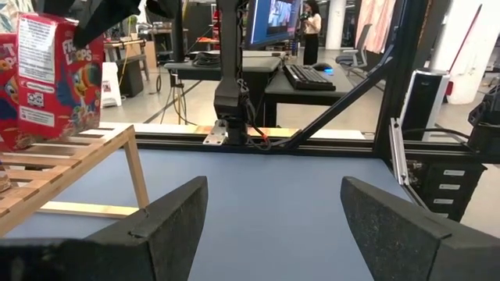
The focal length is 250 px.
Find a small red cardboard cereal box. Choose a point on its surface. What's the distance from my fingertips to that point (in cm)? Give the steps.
Where the fingertips would meet: pixel (275, 187), depth: about 11.0 cm
Small red cardboard cereal box: pixel (59, 69), depth: about 25.3 cm
Forward = object depth - fingertip depth = 25.3 - 11.0 = 14.3 cm
Right of the fingertips: about -20.4 cm
Down from the fingertips: about -9.4 cm
Total distance = sqrt(forward^2 + right^2 + down^2) = sqrt(14.3^2 + (-20.4)^2 + (-9.4)^2) = 26.6 cm
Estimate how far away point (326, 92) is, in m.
0.956
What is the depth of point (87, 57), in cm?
28.3
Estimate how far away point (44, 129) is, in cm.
26.5
